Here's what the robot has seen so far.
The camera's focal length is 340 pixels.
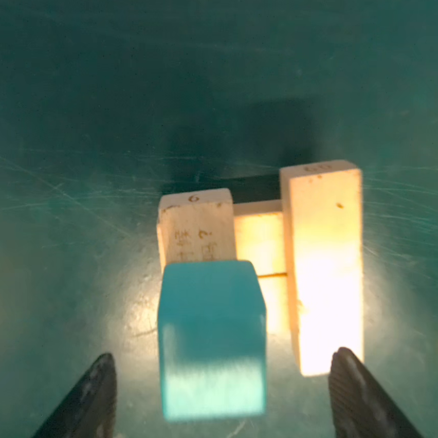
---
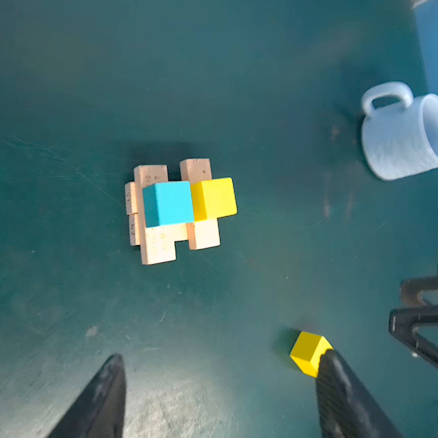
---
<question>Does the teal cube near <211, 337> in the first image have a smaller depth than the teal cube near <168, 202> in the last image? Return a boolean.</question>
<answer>True</answer>
